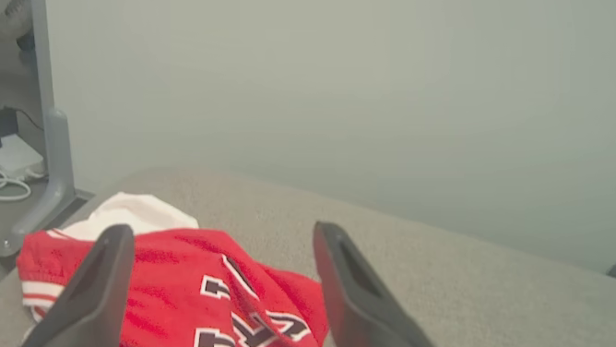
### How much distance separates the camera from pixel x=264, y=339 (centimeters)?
24.7 centimeters

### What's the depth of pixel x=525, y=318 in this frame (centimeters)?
36.4 centimeters

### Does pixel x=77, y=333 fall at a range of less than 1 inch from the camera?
no

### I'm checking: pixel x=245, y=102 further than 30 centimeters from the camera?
yes

